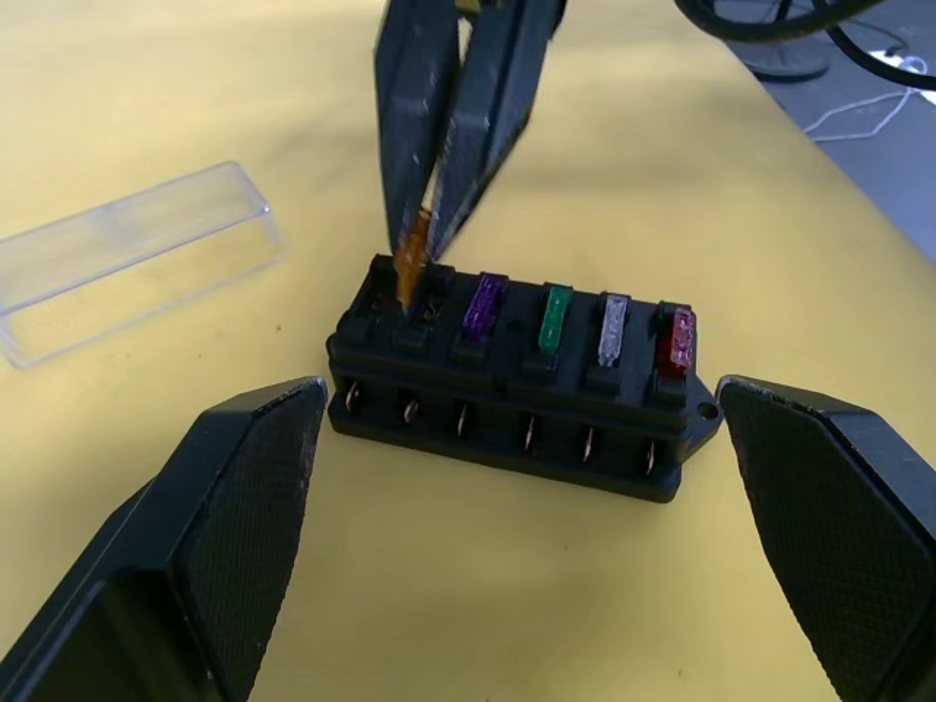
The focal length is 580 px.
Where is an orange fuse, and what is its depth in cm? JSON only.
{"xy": [411, 255], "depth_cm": 12.6}
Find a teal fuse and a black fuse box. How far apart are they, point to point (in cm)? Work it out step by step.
Teal fuse: pixel (560, 296), depth ~ 15.6 cm
Black fuse box: pixel (492, 401), depth ~ 14.9 cm
Difference in the image plane ~ 3.3 cm
Depth difference = 15.6 - 14.9 = 0.7 cm
Total distance = sqrt(difference in the image plane**2 + depth difference**2) = sqrt(3.3**2 + 0.7**2) = 3.4 cm
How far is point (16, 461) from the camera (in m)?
0.156
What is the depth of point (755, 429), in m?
0.091
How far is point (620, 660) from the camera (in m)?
0.125
